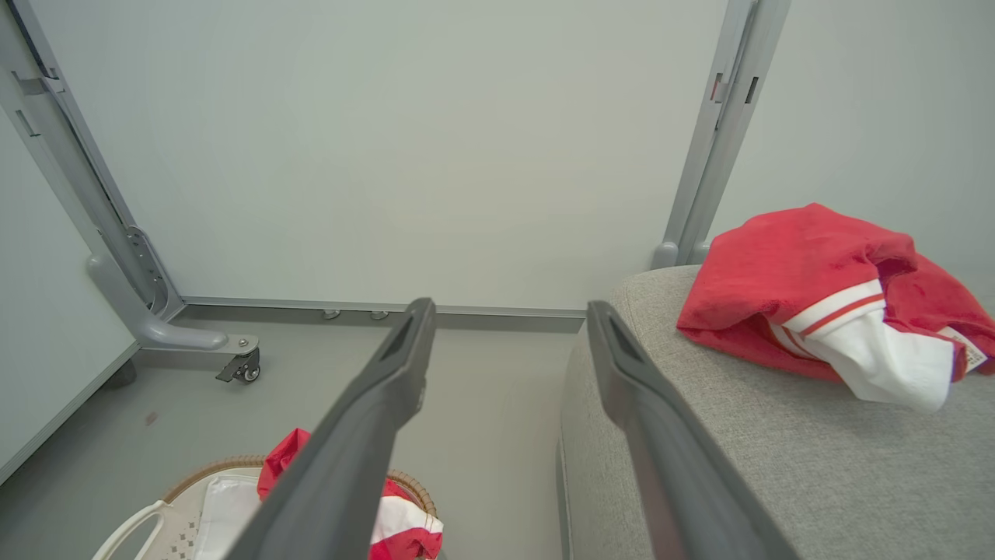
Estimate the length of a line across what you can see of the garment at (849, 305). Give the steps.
Physical size ≈ 10.1 cm
Opposite edges: (825, 378), (877, 225)
Size in the image = √((877 − 825)² + (378 − 225)²) = 162 px
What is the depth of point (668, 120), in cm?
55.9
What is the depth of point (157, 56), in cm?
52.3
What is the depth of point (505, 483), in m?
0.548
